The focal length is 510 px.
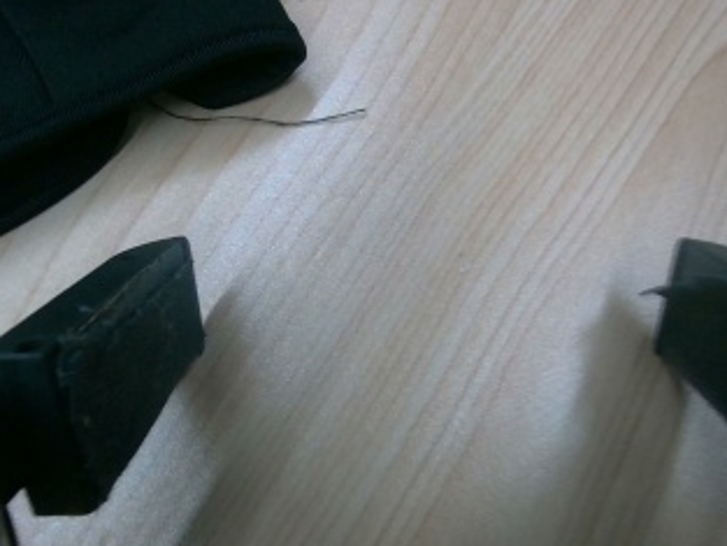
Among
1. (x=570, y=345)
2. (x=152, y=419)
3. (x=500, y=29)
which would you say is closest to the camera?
(x=152, y=419)

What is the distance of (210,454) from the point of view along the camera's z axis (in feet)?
0.301

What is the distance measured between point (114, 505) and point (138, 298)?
4.3 cm

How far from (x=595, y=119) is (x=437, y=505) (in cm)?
8.8

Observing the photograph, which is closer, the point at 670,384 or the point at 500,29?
the point at 670,384

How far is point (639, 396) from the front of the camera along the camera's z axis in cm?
9.1

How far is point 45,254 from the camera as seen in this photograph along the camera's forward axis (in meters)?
0.106

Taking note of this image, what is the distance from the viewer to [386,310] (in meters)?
0.099

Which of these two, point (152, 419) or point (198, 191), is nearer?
point (152, 419)

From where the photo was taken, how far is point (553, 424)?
0.090 metres

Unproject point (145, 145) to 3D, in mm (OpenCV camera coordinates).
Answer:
(-48, -28, 114)

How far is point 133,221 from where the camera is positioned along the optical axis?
108mm

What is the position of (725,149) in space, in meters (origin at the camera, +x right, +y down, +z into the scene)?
(0.081, -0.028, 0.107)

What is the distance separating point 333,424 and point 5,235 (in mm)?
78

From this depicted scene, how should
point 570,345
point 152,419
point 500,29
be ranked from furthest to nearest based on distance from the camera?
point 500,29 → point 570,345 → point 152,419

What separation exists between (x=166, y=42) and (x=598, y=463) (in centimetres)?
11.4

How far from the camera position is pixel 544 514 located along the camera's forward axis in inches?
3.36

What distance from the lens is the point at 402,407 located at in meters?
0.093

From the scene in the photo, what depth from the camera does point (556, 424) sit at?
9.0 cm

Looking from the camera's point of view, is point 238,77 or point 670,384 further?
point 238,77

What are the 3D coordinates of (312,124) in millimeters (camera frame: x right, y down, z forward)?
(-11, -33, 114)

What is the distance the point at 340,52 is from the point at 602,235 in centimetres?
7.3
